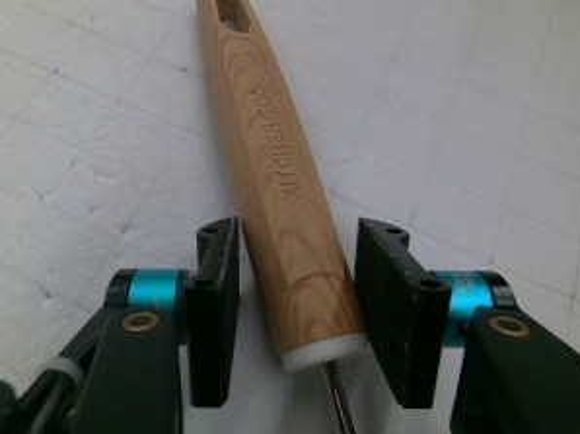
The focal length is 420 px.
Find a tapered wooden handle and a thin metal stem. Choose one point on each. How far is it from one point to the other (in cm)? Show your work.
Tapered wooden handle: pixel (294, 252), depth ≈ 8.5 cm
Thin metal stem: pixel (337, 384), depth ≈ 10.1 cm
Difference in the image plane ≈ 3.4 cm
Depth difference = 10.1 - 8.5 = 1.6 cm
Total distance = √(difference in the image plane² + depth difference²) = √(3.4² + 1.6²) = 3.8 cm
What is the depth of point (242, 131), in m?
0.099
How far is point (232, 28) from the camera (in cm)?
13.3
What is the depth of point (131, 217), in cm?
11.8
